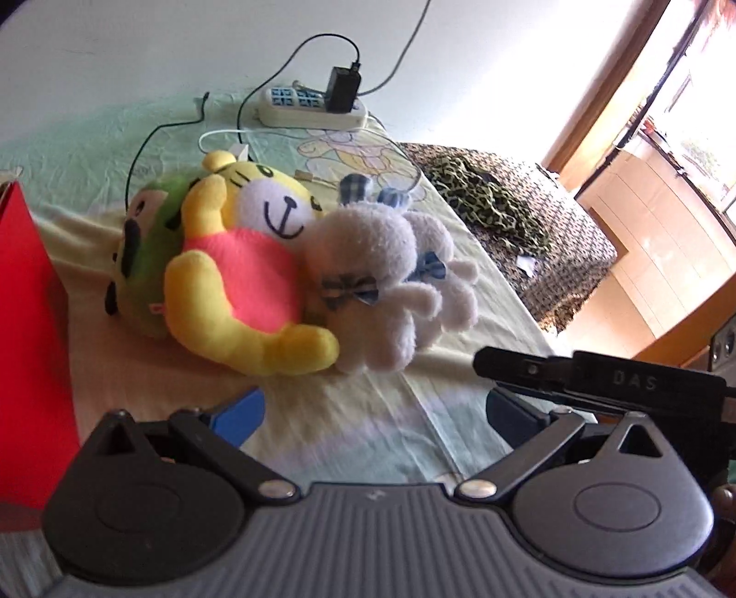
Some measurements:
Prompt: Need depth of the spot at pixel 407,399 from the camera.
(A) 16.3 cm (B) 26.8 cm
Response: (B)

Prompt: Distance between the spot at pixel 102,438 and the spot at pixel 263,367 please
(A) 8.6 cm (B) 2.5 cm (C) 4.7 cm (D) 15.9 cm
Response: (D)

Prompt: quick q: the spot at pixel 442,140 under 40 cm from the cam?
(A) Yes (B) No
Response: (B)

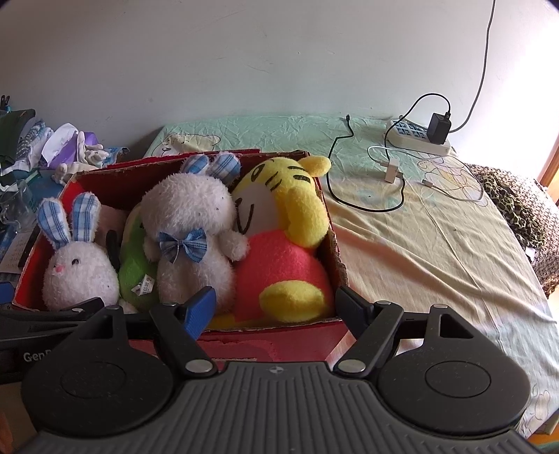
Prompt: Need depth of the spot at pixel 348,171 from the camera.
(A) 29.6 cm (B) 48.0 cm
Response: (B)

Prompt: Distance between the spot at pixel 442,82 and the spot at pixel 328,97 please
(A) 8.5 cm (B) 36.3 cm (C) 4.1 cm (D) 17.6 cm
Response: (B)

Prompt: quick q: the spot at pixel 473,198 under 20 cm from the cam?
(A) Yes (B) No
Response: (B)

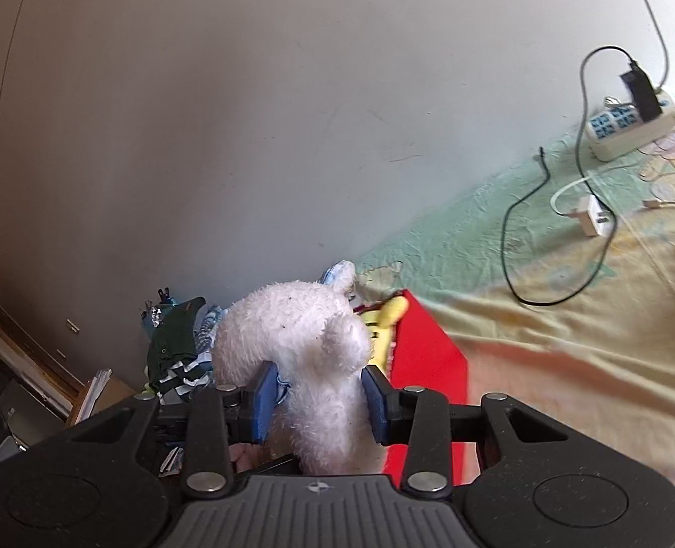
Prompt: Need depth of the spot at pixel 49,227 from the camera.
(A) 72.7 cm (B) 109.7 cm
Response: (B)

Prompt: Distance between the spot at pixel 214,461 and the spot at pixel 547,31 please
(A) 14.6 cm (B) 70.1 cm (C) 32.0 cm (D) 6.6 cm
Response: (B)

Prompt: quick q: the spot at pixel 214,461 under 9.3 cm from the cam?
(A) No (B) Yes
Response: (B)

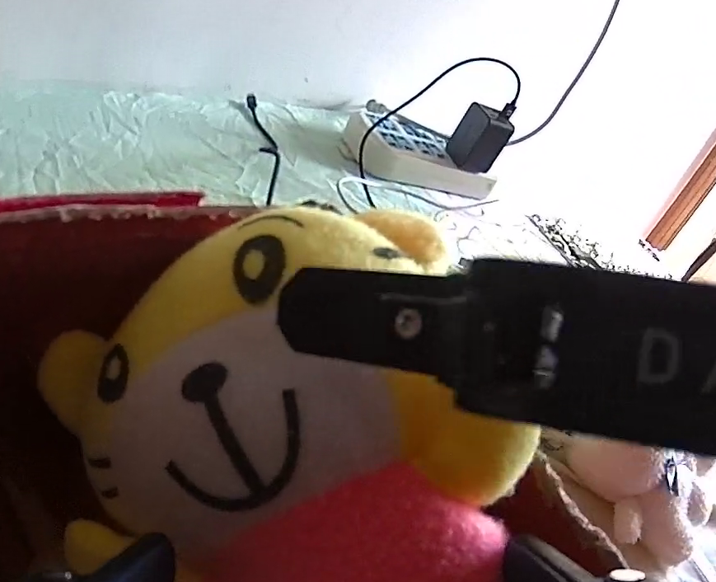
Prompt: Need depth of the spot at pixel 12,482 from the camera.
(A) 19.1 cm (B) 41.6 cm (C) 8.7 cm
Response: (A)

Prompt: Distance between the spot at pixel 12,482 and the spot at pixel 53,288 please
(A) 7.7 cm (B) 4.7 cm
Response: (A)

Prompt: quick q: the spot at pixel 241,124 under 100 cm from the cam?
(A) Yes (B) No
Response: (A)

